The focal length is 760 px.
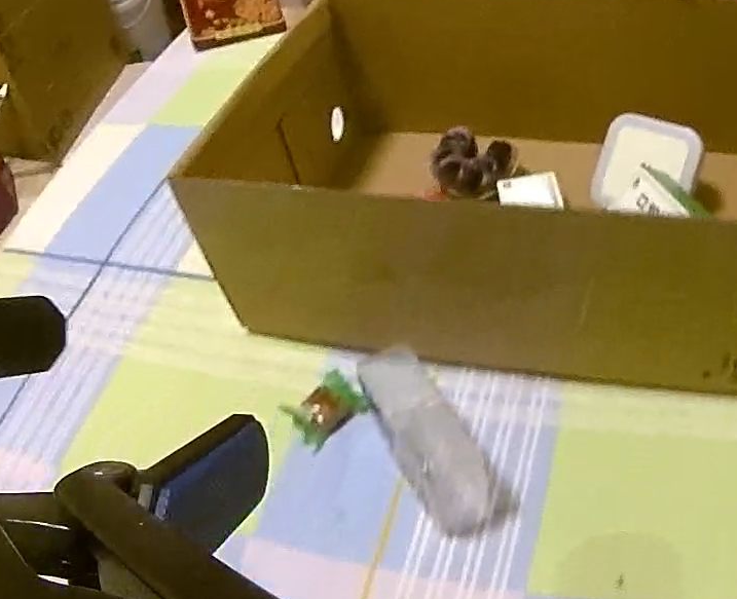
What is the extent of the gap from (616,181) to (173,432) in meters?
0.321

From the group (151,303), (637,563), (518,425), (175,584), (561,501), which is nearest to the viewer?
(175,584)

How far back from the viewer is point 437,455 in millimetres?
347

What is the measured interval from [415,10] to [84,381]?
346 millimetres

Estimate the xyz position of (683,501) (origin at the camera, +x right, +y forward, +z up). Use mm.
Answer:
(153, 354, -104)

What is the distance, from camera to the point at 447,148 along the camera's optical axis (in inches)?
20.58

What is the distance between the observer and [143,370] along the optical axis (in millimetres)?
505

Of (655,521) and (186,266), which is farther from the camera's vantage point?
(186,266)

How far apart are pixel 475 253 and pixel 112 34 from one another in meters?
1.447

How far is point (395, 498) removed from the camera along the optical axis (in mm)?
400

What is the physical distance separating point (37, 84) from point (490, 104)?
3.480ft

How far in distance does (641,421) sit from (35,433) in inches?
15.23

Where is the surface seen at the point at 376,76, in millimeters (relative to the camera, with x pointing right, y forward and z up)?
(3, 576, 170)

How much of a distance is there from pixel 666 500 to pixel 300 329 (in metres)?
0.239

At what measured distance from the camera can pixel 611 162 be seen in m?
0.474

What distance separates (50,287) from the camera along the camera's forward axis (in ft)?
1.936

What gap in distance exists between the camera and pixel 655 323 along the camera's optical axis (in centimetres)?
35.8

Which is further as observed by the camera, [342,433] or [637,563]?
[342,433]

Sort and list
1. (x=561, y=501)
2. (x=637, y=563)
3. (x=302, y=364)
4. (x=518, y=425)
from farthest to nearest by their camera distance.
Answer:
1. (x=302, y=364)
2. (x=518, y=425)
3. (x=561, y=501)
4. (x=637, y=563)

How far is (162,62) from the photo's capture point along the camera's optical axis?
80.6 centimetres

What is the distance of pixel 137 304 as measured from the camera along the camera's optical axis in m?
0.552

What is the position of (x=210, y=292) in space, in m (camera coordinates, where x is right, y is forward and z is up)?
(-0.113, 0.541, 0.004)

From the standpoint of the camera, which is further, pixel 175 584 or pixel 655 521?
pixel 655 521
